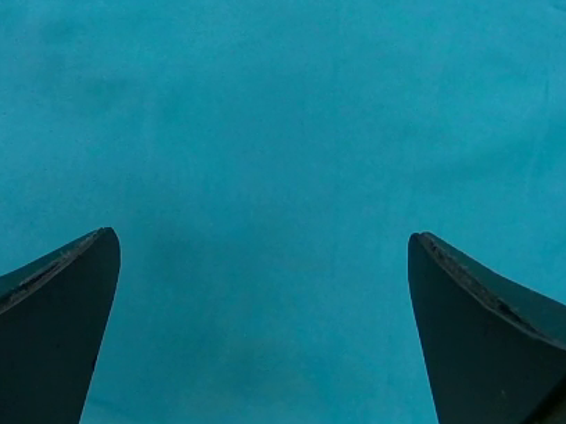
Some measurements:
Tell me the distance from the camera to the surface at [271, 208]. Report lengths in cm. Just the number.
26.5
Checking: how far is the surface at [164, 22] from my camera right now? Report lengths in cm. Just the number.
24.4
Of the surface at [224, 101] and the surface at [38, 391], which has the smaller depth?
surface at [38, 391]
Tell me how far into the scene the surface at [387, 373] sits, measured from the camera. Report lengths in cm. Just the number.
28.7
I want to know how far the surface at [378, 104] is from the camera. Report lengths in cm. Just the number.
27.8
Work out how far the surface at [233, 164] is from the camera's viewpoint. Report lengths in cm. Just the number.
25.8
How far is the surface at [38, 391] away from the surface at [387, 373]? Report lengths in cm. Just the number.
21.5
